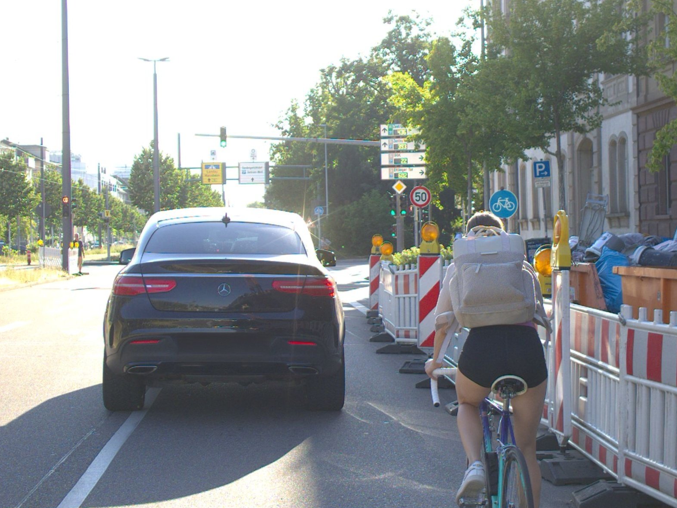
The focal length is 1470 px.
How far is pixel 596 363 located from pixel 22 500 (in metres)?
3.58

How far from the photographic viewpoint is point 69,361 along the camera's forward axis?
57.1ft

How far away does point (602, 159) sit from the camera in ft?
147

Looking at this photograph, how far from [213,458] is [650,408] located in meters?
3.32

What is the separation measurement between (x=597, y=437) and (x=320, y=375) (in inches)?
122

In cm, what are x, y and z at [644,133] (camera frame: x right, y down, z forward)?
(788, -309, 3804)

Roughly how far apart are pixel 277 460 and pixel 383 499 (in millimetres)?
1466

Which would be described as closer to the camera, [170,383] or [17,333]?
[170,383]

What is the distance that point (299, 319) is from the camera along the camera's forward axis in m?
11.4

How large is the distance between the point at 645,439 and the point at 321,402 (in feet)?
14.4

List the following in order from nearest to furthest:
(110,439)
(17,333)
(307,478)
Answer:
(307,478) → (110,439) → (17,333)

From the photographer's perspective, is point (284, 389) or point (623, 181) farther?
point (623, 181)

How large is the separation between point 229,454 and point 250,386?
1547mm

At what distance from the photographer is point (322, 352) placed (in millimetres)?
11290

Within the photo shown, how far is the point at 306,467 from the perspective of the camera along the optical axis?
31.6 feet

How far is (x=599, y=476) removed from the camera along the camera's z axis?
29.2 ft

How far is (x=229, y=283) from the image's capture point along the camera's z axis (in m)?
11.2

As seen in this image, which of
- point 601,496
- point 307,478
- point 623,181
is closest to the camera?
point 601,496

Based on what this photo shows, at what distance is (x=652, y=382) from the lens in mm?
7832

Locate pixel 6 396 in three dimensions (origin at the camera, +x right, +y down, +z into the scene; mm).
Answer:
(-3019, 1287, 13383)

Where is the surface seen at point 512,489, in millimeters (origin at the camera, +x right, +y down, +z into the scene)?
(691, 930, 5869)

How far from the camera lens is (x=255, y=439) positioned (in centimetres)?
1095
